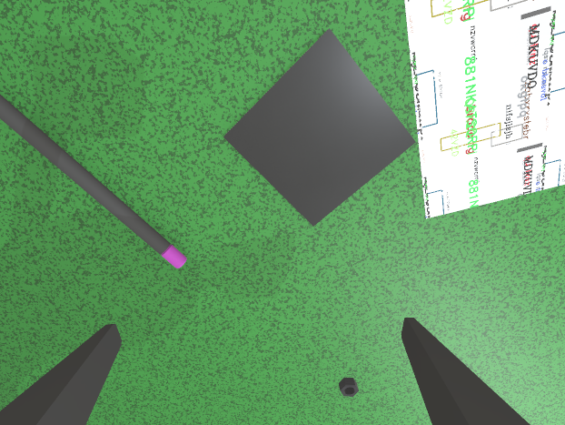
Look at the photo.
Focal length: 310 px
Query: What's the camera's distance to the surface at [110, 209]?
(a) 176 mm (b) 80 mm
Result: a
Query: Give an estimate of the distance between the surface at [218, 308] and the pen located at [83, 177].
(a) 70 mm (b) 41 mm (c) 118 mm
Result: c
Query: Measure how far the nut located at [348, 387] and the tile located at [320, 131] are from each other.
(a) 559 mm (b) 331 mm (c) 196 mm
Result: c
Query: is the nut located at [348, 387] further away than 110 mm from cam
(a) Yes (b) No
Result: a
Query: So how much further back is the surface at [97, 249] than the tile located at [320, 131], then?
(a) 32 mm (b) 16 mm (c) 64 mm
Result: a
Query: From where this photo was taken, how far away is the surface at [498, 170]?
(a) 256 mm (b) 182 mm
Result: b
Query: What is the distance between the surface at [480, 52] and the surface at [498, 170], measured point to point?
(a) 66 mm (b) 18 mm (c) 28 mm (d) 43 mm
Result: a
Query: What's the distance to the pen located at [83, 177] from the camera position?
(a) 169 mm (b) 265 mm
Result: a
